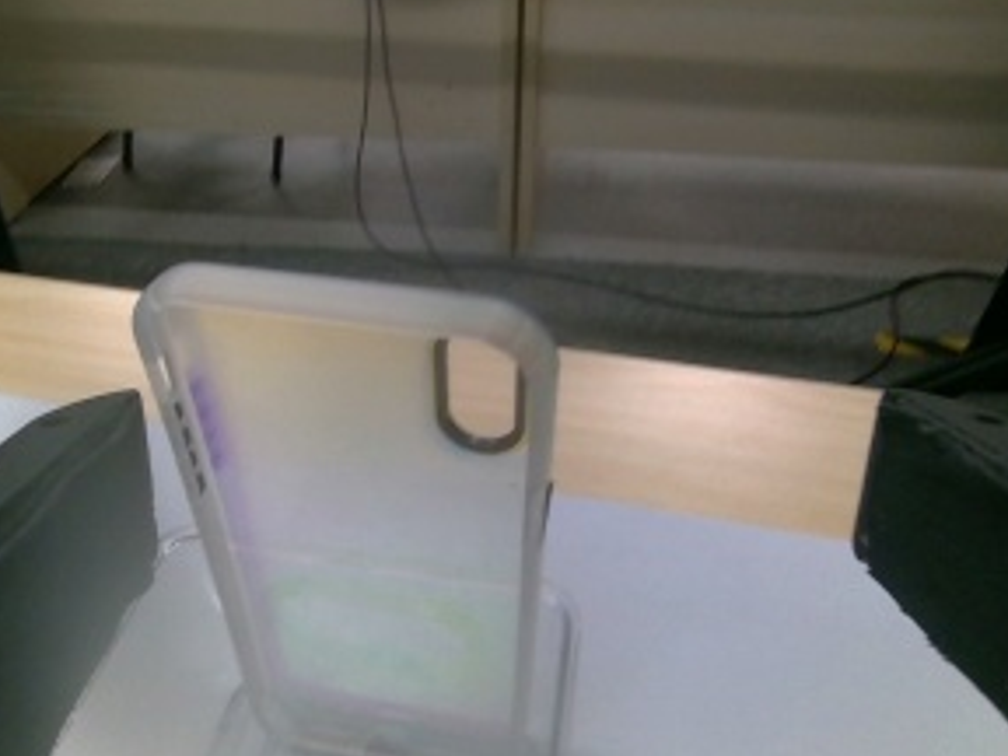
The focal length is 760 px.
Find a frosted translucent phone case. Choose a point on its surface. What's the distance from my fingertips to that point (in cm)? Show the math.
Where the fingertips would meet: at (496, 413), depth ≈ 11.2 cm
Frosted translucent phone case: at (369, 509), depth ≈ 15.8 cm
Forward = object depth − fingertip depth = 15.8 − 11.2 = 4.6 cm
Right of the fingertips ≈ -2.3 cm
Down from the fingertips ≈ 2.2 cm
Total distance = √(forward² + right² + down²) = √(4.6² + (-2.3)² + 2.2²) = 5.6 cm
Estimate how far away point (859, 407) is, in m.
0.332
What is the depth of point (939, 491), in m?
0.081
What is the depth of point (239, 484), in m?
0.159
